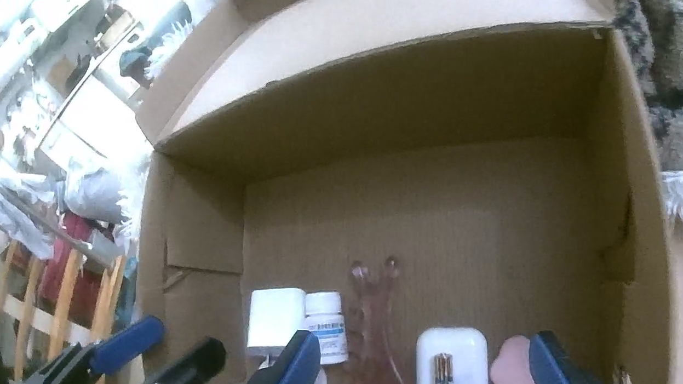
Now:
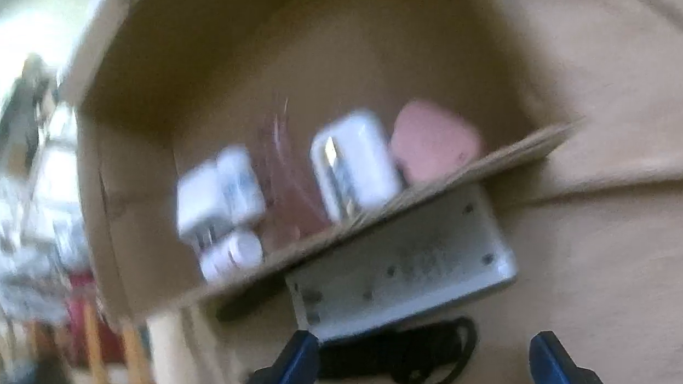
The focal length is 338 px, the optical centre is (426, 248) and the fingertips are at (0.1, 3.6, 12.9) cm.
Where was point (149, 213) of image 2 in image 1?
[206, 288]
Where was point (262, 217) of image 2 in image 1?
[341, 362]
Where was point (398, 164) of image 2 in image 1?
out of view
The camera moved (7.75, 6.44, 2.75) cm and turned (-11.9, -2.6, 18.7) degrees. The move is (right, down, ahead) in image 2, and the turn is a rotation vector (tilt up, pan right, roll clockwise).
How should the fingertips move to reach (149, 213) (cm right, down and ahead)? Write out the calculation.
Match in image 1: (206, 288)
Lens distortion: too large to triangulate
Depth ≈ 20.3 cm
Right of the camera ≈ -22.4 cm
Down from the camera ≈ -2.8 cm
Offset = (right, down, depth) - fingertips = (-22.4, -2.8, 20.3) - (0.1, 3.6, 12.9) = (-22.5, -6.4, 7.4) cm
Between the fingers? no
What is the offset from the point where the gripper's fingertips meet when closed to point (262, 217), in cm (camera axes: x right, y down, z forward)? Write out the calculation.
Match in image 1: (341, 362)
Lens distortion: too large to triangulate
Depth ≈ 19.9 cm
Right of the camera ≈ -10.6 cm
Down from the camera ≈ -2.0 cm
Offset = (right, down, depth) - fingertips = (-10.6, -2.0, 19.9) - (0.1, 3.6, 12.9) = (-10.7, -5.6, 7.0) cm
Between the fingers? no
